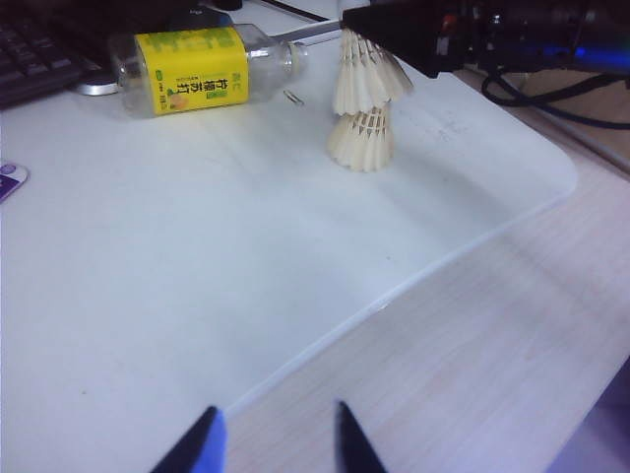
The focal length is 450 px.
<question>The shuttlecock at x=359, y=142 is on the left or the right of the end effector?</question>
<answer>Right for the shuttlecock at x=359, y=142.</answer>
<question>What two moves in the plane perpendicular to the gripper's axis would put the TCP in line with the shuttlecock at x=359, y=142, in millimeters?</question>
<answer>Move the gripper 37 mm right and 33 mm down.</answer>
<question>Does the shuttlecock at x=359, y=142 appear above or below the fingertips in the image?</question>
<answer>In the image, the shuttlecock at x=359, y=142 is above the fingertips.</answer>
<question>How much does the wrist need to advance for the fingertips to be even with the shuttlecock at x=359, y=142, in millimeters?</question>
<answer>Looks like 305 mm.</answer>
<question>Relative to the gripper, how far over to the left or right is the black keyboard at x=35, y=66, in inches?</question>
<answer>Around 9 in left.</answer>
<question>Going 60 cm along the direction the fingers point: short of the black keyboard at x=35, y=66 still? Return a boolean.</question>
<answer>false</answer>
